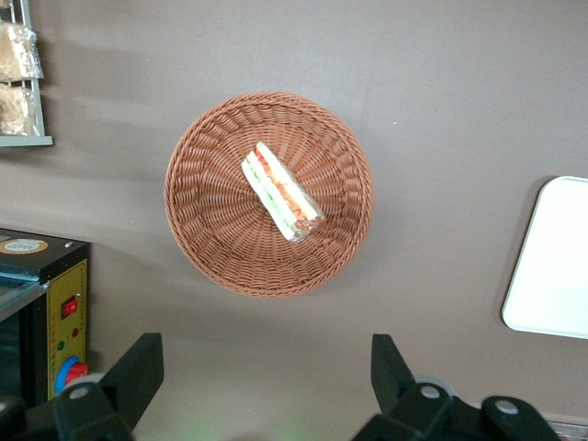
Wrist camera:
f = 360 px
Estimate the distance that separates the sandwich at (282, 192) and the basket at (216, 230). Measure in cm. 15.4
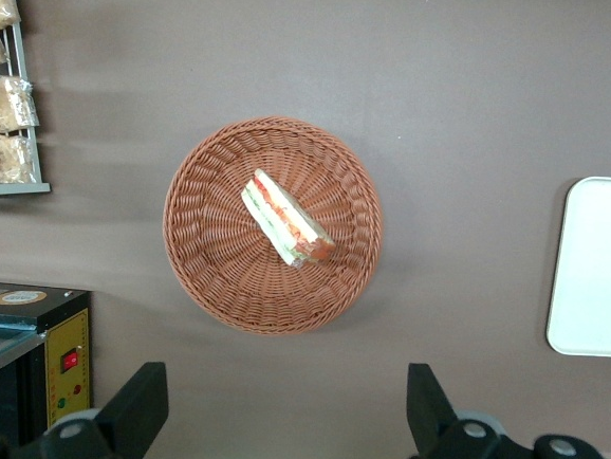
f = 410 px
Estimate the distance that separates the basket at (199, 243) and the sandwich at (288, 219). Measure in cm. 16.9
